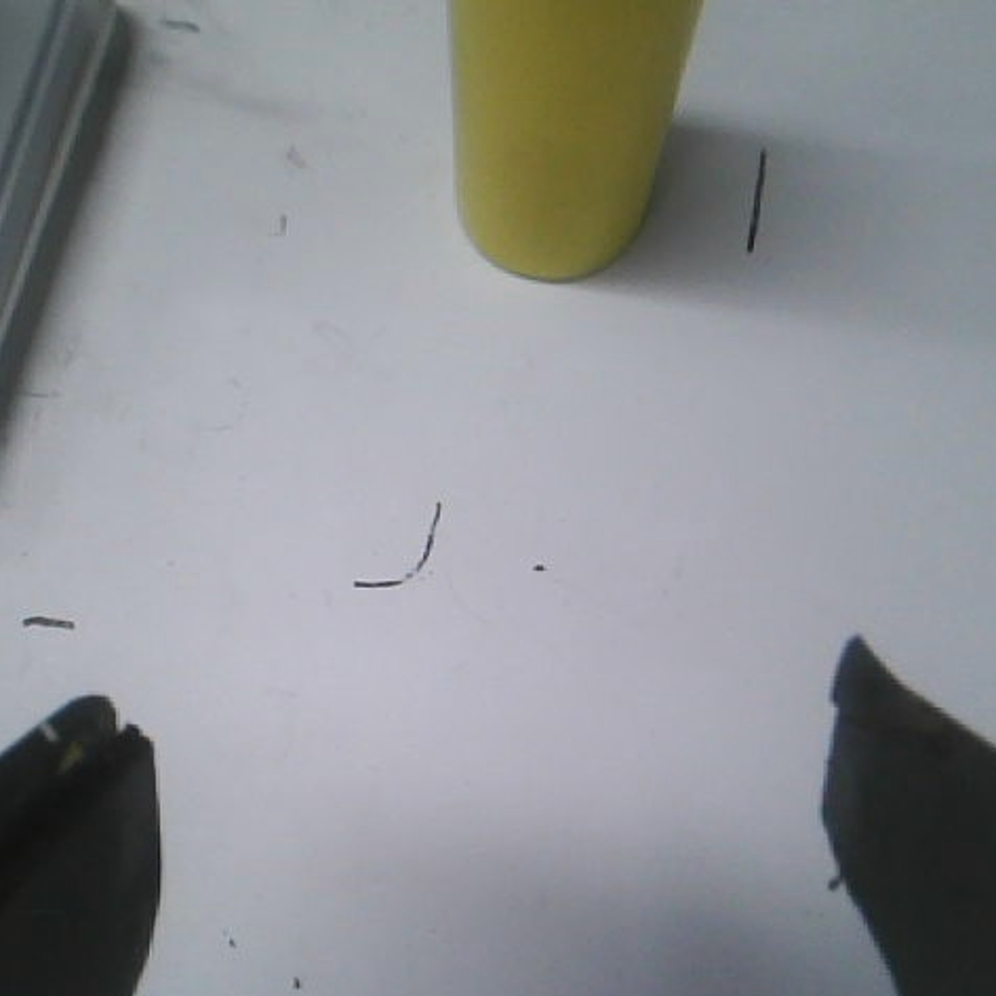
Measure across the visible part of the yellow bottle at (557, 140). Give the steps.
Physical span ≈ 5.6 cm
Opposite edges: (455, 140), (662, 140)
Apparent span = 662 - 455 = 207 px
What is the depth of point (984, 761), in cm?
9.2
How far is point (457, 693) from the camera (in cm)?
30.2
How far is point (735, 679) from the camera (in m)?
0.301
